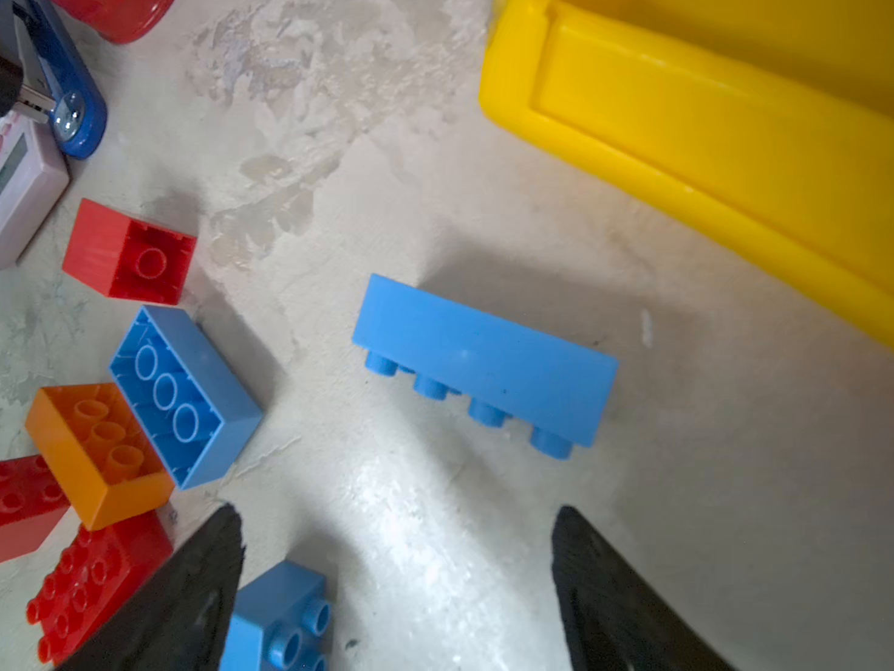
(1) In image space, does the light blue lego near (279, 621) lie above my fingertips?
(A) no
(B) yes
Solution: (A) no
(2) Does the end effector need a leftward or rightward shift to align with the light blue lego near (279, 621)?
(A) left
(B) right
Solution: (A) left
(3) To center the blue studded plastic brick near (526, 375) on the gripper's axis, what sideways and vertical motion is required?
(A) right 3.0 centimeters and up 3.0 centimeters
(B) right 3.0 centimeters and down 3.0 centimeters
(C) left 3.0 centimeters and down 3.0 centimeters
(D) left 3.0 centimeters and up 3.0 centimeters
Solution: (A) right 3.0 centimeters and up 3.0 centimeters
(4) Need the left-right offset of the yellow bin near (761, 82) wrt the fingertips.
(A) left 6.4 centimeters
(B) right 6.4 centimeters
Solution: (B) right 6.4 centimeters
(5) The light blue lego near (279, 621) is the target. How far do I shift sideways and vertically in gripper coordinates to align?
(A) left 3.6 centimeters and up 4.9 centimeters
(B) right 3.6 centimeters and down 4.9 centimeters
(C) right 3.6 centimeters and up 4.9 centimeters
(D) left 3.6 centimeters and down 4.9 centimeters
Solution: (D) left 3.6 centimeters and down 4.9 centimeters
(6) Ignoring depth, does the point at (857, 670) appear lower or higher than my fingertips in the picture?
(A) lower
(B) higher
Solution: (A) lower
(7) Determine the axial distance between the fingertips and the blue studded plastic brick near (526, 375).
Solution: 1.7 centimeters
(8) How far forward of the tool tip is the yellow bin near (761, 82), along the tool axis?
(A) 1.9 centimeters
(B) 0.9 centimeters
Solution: (A) 1.9 centimeters
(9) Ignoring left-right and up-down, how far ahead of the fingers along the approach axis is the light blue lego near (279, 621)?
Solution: 0.9 centimeters
